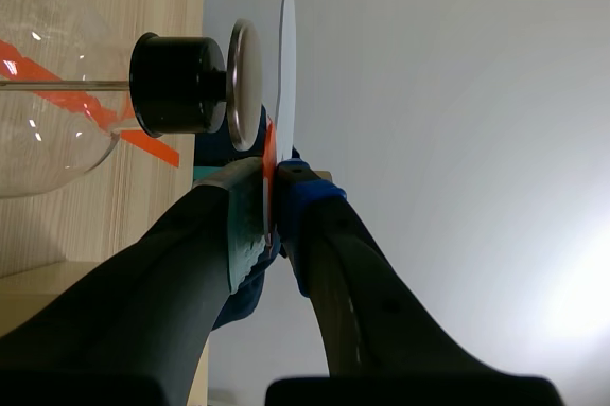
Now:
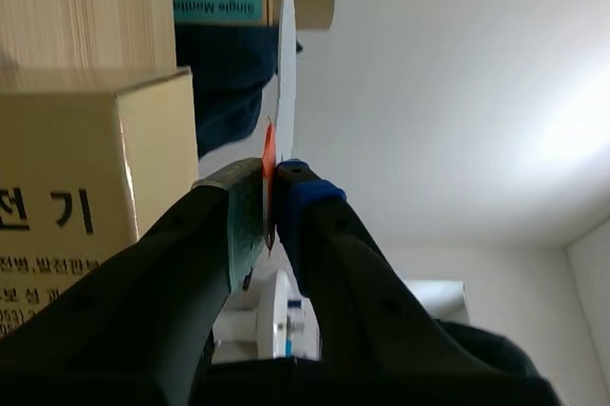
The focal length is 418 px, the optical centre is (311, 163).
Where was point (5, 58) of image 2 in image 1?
[57, 254]
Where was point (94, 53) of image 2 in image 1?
[124, 243]
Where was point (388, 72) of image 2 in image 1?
[386, 246]
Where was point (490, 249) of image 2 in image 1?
out of view
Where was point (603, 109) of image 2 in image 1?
[602, 281]
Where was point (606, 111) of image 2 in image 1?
[606, 283]
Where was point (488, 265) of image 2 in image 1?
out of view
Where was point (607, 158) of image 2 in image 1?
out of view
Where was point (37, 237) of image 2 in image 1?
out of view
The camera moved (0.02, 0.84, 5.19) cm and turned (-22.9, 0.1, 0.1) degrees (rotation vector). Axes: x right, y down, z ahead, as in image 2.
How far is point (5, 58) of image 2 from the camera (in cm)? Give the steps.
Match in image 1: (57, 254)
Lens distortion: small
With the camera's turn undone = (57, 254) rotated by (22.9, -0.1, -0.1) degrees = (58, 85)
Disparity in x = 58 − 5 = 53 px
Pixels from centre = 58 − 311 = -253 px
Depth = (focal length × move right − pixels from centre × move ahead) / disparity = (418 × 0.02 − (-253) × 5.19) / 53 = (8.36 − (-1313.07)) / 53 = 1321.43 / 53 = 24.9 cm
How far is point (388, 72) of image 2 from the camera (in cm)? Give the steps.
Match in image 1: (386, 246)
Lens distortion: small
With the camera's turn undone = (386, 246) rotated by (22.9, -0.1, -0.1) degrees = (385, 77)
Disparity in y = 77 − 72 = 5 px, too small to triangulate
Estimated depth ≈ 135.5 cm
